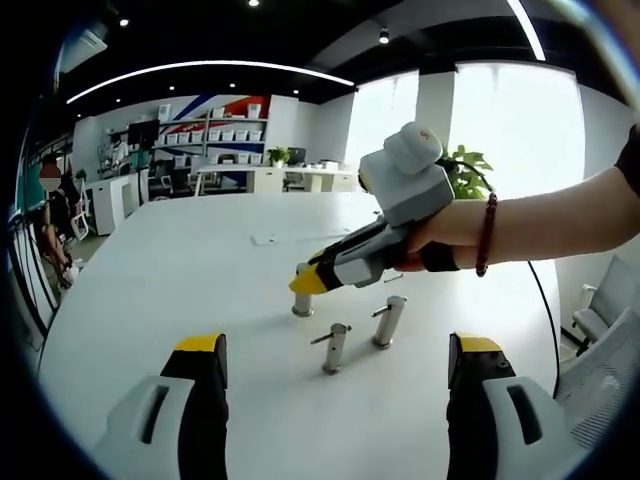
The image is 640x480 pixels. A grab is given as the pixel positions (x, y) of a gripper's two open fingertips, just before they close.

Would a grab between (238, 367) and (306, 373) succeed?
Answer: No

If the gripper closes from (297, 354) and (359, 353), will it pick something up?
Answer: Yes

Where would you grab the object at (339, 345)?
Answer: [[324, 332], [337, 372]]

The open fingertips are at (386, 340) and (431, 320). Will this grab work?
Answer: No

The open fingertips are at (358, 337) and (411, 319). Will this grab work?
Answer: Yes

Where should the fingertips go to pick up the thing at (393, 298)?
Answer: [[362, 310], [415, 334]]

